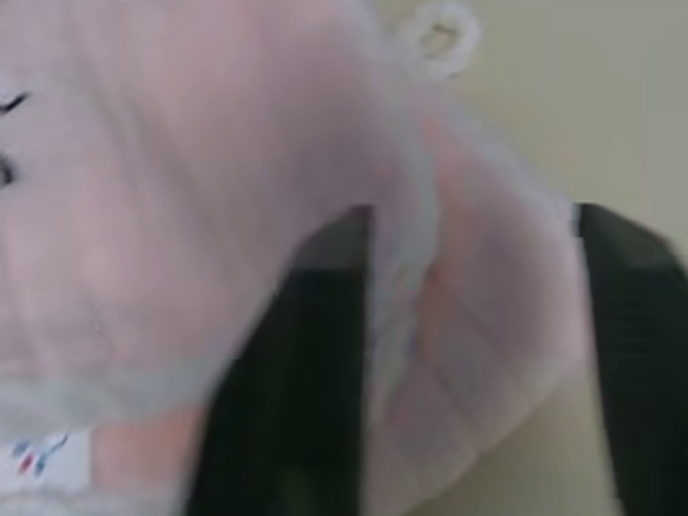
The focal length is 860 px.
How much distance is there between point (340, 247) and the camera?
113 mm

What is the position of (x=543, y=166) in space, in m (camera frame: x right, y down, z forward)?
(0.049, -0.023, 0.207)

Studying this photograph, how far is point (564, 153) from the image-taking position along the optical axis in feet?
0.686

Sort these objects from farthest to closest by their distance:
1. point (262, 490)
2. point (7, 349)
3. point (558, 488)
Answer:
point (558, 488) > point (7, 349) > point (262, 490)

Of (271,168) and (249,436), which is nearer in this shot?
(249,436)

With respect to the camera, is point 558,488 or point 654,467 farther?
point 558,488

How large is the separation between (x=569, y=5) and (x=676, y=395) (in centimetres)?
16.4

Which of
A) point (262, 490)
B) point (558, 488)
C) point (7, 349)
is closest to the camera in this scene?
point (262, 490)

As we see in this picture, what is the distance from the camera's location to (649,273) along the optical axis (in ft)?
0.341

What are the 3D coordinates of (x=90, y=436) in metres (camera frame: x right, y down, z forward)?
(-0.040, 0.028, 0.143)

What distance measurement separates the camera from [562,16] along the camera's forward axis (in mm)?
226

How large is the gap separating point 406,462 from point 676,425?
0.089 metres

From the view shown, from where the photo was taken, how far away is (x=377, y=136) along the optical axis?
158 millimetres

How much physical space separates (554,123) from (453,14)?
0.139 feet

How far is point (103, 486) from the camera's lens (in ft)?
0.478

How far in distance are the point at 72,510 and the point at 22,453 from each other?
0.042 feet

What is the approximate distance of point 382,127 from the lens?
0.519 feet

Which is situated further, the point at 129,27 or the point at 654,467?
the point at 129,27

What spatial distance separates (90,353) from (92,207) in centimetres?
2.6

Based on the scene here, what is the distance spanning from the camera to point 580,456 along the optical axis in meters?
0.190

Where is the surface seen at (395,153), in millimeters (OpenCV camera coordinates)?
(10, -19, 156)

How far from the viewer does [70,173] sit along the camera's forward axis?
15.0 cm

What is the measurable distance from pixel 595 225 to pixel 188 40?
0.092 m
